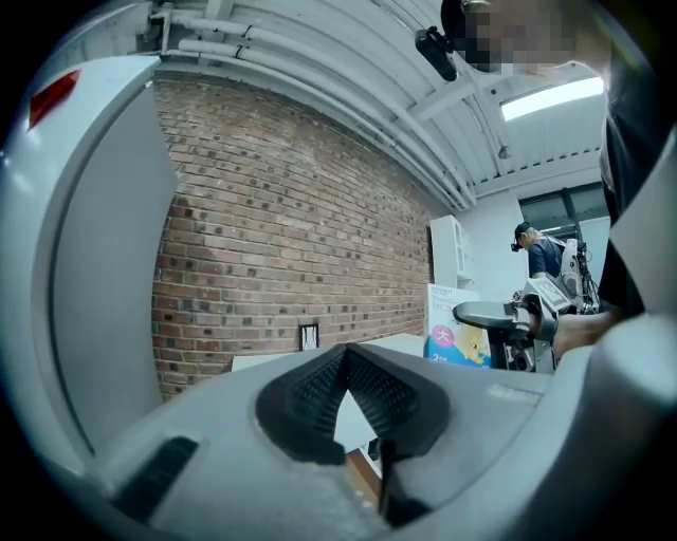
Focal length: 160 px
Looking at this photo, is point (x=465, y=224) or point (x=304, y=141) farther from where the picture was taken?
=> Point (x=465, y=224) is more distant.
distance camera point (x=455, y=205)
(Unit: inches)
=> Roughly 90.7 inches.
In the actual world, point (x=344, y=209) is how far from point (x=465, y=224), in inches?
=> Approximately 96.7 inches.
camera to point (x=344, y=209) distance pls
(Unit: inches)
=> The depth is 42.3 inches.
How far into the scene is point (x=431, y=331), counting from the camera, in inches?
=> 7.1 inches or so.
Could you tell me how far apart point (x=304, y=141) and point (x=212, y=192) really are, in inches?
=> My estimate is 28.2 inches.
